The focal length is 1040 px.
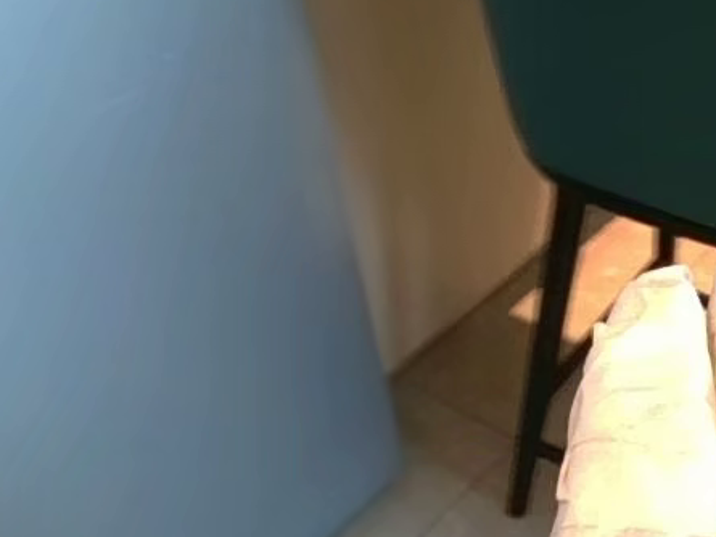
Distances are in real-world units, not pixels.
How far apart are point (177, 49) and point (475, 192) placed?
0.586 meters

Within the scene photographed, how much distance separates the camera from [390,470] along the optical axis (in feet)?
4.467

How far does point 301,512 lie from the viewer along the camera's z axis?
1.262 meters

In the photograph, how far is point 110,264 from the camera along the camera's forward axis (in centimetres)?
96.8

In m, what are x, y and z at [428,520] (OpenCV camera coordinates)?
(0.092, 0.325, 1.340)

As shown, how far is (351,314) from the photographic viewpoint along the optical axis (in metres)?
1.204

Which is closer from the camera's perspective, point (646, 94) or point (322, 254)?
point (646, 94)

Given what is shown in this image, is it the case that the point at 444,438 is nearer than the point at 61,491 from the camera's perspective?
No

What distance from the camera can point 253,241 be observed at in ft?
3.506

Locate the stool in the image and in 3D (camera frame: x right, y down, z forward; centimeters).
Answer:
(710, 50), at (25.5, -16.1, 73.2)

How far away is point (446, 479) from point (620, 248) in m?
0.609

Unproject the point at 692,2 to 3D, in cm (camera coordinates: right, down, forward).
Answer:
(23.5, -19.0, 71.5)

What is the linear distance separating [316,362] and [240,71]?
1.142 ft

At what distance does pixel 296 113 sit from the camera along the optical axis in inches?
41.33

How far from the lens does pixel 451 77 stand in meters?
1.319

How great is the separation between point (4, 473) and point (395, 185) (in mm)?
554

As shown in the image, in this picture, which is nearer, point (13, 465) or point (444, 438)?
point (13, 465)

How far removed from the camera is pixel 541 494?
4.334 feet
